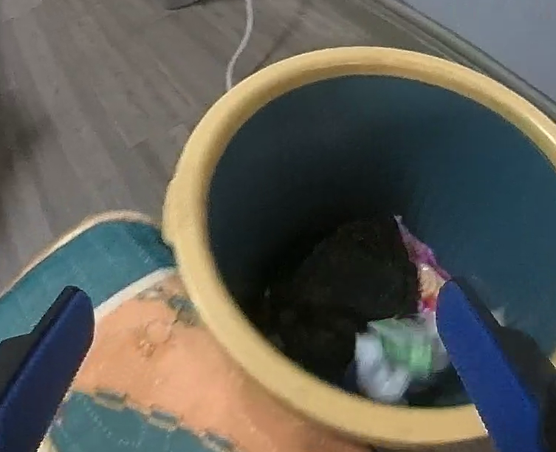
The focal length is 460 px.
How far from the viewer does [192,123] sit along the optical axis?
2.097 ft

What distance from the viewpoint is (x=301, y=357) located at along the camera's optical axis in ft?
1.259

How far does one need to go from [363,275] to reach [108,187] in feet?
1.199

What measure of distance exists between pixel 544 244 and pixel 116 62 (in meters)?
0.718

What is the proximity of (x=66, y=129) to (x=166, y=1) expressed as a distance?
362 millimetres

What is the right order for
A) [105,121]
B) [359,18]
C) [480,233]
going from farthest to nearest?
[359,18] → [105,121] → [480,233]

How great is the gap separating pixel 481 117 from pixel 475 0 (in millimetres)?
390

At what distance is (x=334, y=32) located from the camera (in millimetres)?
762

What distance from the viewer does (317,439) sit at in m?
0.194

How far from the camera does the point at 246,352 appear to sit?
18.2 cm

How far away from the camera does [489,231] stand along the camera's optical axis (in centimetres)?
34.2

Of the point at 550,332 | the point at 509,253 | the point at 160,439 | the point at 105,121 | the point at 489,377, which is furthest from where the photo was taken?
the point at 105,121

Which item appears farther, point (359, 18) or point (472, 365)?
point (359, 18)

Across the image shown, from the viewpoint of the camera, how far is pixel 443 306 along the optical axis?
11.1 centimetres

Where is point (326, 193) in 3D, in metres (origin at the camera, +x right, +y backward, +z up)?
(0.041, -0.384, 0.027)

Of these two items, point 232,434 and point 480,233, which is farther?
point 480,233

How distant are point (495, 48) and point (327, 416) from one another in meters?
0.613

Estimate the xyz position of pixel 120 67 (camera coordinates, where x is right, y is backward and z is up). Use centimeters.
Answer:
(-27.3, -72.0, 26.8)

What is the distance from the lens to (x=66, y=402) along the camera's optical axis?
0.198 meters

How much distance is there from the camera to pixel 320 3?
818mm

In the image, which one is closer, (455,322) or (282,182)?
(455,322)

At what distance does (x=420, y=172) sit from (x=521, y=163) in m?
0.097

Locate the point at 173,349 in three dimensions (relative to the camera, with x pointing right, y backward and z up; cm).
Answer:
(-5.1, -21.7, -6.2)
